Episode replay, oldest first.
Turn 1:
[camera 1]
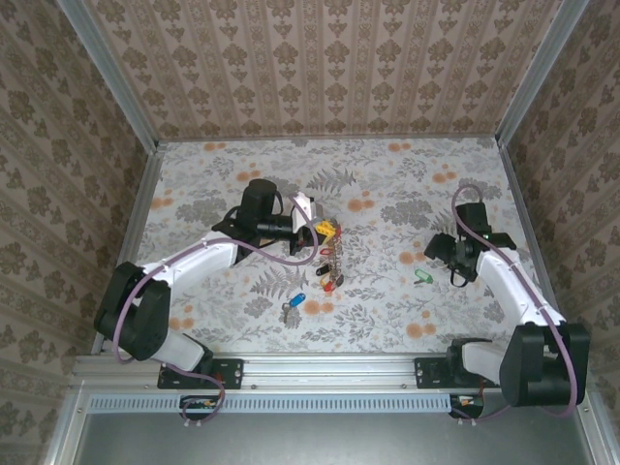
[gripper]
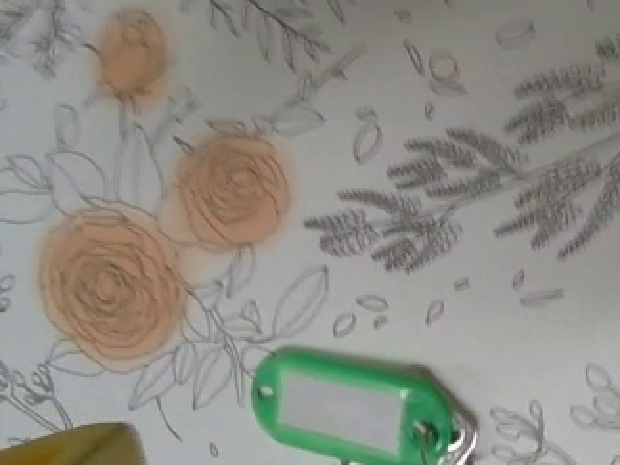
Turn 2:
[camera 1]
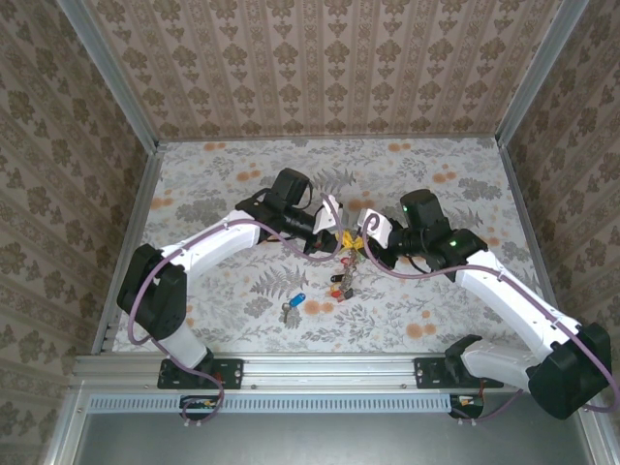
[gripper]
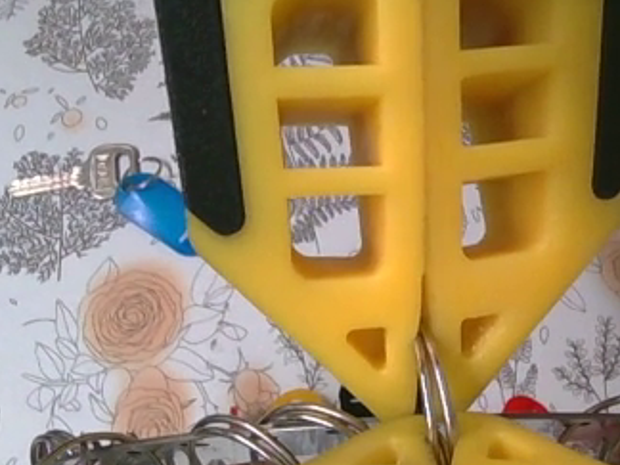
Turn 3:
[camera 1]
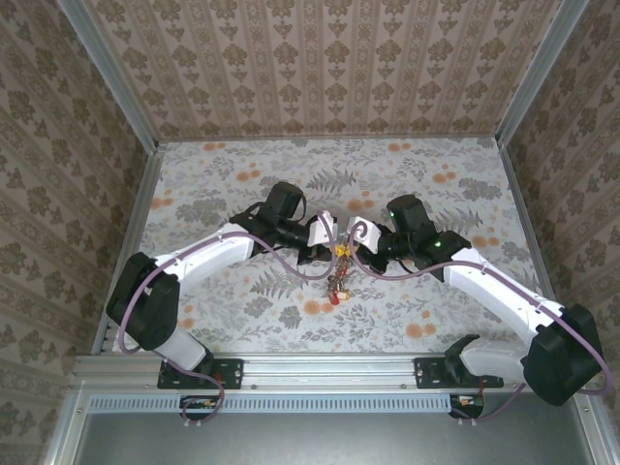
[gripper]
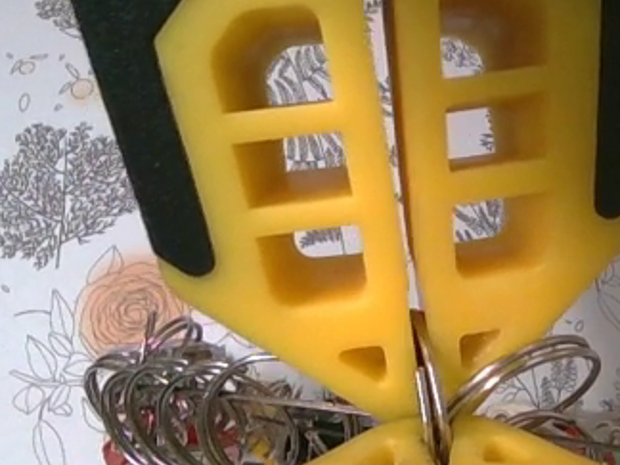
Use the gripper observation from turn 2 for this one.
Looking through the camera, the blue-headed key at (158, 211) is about thirty-two centimetres away.
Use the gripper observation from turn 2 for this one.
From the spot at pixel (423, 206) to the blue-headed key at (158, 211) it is twenty-five centimetres.
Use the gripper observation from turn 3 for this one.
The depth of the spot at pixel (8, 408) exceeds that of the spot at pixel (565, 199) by nineteen centimetres.
